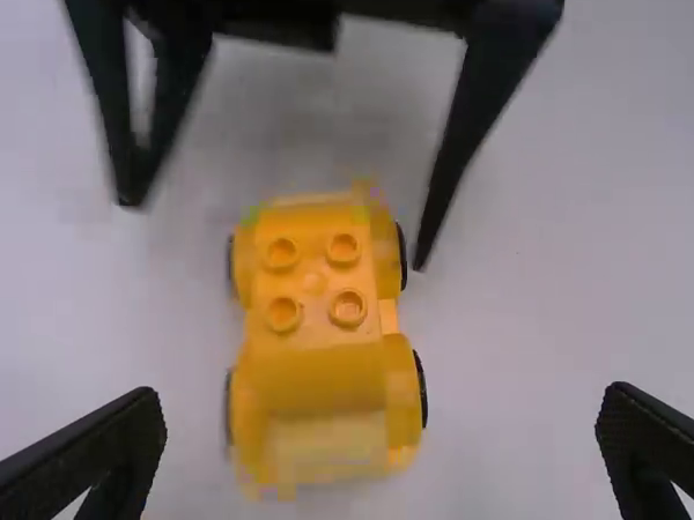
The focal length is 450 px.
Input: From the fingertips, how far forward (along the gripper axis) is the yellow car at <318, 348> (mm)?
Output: 25 millimetres
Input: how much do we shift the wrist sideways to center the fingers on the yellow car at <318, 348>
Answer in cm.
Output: Left by 1.7 centimetres
